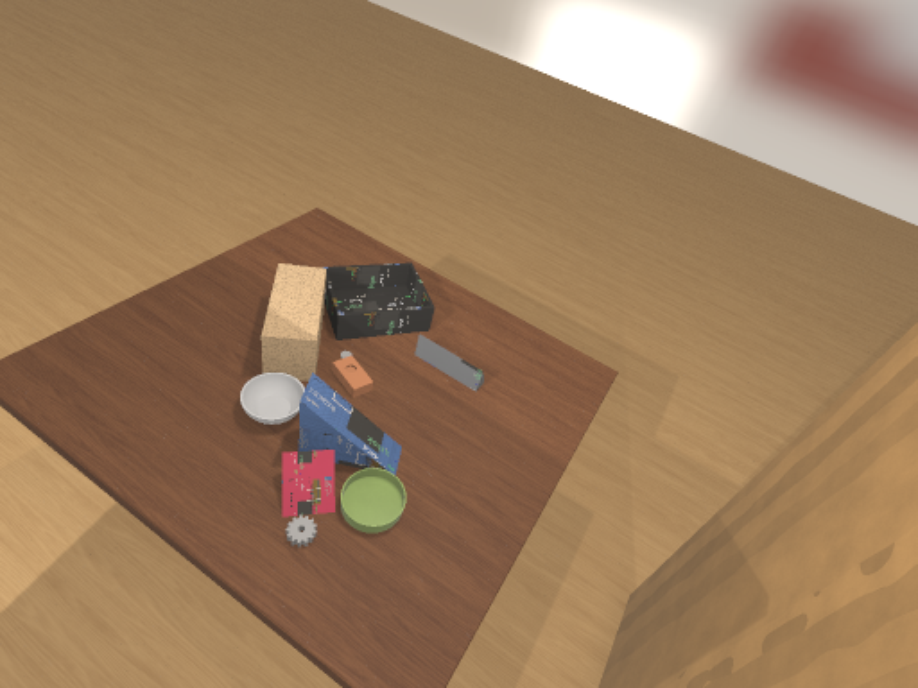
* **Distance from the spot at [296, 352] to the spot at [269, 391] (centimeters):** 7.4
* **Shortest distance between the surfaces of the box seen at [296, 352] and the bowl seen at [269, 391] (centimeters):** 1.5
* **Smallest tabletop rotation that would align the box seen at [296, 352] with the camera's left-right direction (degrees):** 84
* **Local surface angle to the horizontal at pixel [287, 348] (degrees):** 90
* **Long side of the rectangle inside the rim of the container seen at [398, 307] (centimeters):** 16.2
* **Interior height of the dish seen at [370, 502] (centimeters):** 1.6
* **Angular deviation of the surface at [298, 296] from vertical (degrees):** 90
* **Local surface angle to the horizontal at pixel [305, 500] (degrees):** 34
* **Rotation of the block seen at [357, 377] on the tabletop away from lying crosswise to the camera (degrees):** 51
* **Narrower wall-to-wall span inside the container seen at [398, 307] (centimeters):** 12.3
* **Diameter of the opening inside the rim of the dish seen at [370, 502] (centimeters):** 8.3
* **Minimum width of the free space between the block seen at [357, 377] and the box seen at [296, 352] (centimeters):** 2.5
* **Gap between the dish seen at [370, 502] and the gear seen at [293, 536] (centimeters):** 3.7
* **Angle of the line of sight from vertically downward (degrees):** 48
